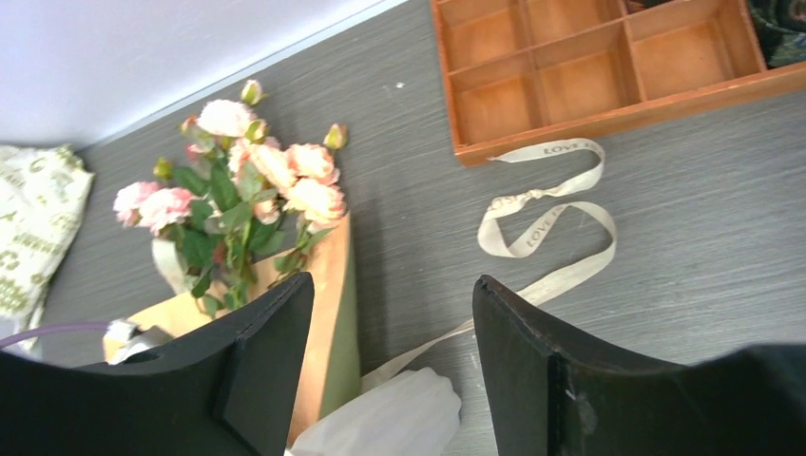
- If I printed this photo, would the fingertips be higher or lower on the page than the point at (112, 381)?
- Higher
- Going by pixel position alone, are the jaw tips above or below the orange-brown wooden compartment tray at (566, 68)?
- Below
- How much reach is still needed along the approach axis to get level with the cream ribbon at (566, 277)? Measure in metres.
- About 0.142 metres
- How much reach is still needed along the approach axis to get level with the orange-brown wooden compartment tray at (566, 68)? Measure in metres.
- About 0.318 metres
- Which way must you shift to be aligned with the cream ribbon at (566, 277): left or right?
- Right
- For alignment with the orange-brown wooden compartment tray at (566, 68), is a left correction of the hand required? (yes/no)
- No
